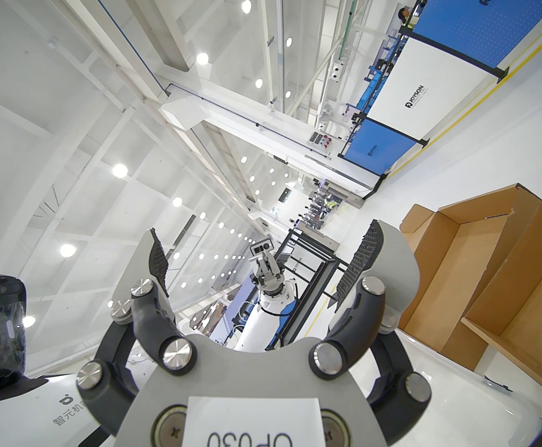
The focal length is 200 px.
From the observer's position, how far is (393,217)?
9.079 feet

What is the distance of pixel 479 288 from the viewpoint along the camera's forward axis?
281 mm

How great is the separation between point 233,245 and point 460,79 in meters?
6.090

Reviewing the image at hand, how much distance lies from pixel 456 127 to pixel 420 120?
2.185 ft

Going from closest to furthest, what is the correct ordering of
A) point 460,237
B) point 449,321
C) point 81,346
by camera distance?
point 449,321 → point 460,237 → point 81,346

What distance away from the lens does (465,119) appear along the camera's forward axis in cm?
219.9

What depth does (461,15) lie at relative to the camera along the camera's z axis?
5.492 ft

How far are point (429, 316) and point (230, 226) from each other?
6149 mm

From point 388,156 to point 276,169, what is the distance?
10.034 feet

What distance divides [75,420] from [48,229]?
13.107 feet

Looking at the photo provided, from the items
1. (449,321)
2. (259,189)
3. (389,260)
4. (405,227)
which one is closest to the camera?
(389,260)

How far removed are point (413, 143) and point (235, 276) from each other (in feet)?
18.669

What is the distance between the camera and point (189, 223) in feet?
17.059

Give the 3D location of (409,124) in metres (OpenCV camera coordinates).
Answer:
(2.335, -1.451, 3.082)

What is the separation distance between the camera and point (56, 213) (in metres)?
3.010

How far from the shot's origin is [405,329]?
0.466 meters

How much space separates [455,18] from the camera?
67.98 inches

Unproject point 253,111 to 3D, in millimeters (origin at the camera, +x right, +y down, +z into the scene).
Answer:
(-164, -1833, 3556)

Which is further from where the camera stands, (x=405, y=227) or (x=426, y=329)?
(x=405, y=227)

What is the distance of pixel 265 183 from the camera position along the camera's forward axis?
6.180 m

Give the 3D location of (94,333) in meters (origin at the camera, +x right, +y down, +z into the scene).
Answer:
(-3.543, 2.496, 4.132)

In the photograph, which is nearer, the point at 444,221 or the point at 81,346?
the point at 444,221

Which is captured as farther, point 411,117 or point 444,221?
point 411,117
